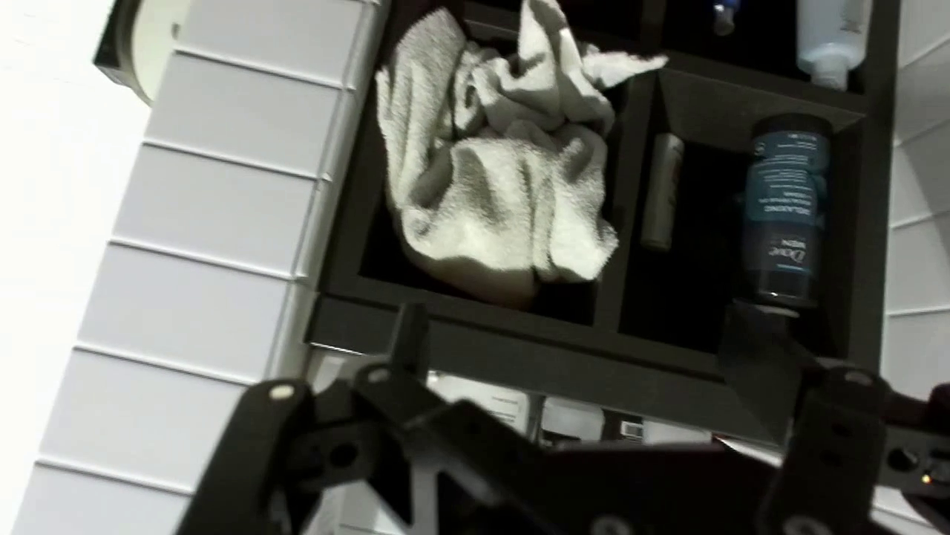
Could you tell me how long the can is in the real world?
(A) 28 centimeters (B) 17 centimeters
B
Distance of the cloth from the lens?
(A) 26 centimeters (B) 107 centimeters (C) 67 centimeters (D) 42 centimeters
D
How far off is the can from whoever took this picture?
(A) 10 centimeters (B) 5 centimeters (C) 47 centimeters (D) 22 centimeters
C
